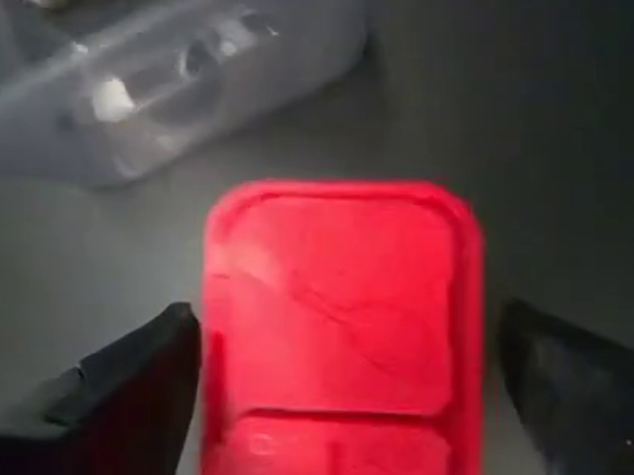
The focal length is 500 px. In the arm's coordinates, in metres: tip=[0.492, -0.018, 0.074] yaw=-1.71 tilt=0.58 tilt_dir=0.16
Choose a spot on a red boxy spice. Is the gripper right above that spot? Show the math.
Red boxy spice: pixel (335, 344)
Going straight down, the gripper lands at: (348, 327)
Offset right in the picture ≈ 0.001 m
Offset up in the picture ≈ -0.004 m
Picture right, in the arm's axes = (cos(yaw), sin(yaw)) = (cos(-1.71), sin(-1.71)) = (-0.139, -0.990)
Picture up, in the arm's axes = (-sin(yaw), cos(yaw)) = (0.990, -0.139)
Move = offset right × picture right + offset up × picture up = 0.001 × (-0.139, -0.990) + (-0.004) × (0.990, -0.139) = (-0.004, 0.000) m
New position = tip + move = (0.492, -0.018) + (-0.004, 0.000) = (0.488, -0.018) m
Distance to move = √((-0.004)² + 0.000²) = 0.004 m
Lined up (within 0.02 m)? 0.004 < 0.02, so yes
